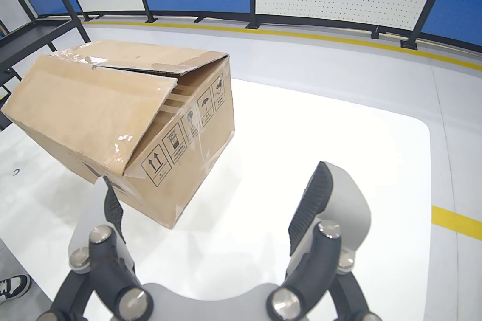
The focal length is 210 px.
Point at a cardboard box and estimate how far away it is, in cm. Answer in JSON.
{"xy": [145, 116], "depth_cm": 22.4}
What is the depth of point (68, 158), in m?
0.301
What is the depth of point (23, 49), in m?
0.659
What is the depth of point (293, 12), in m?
2.057
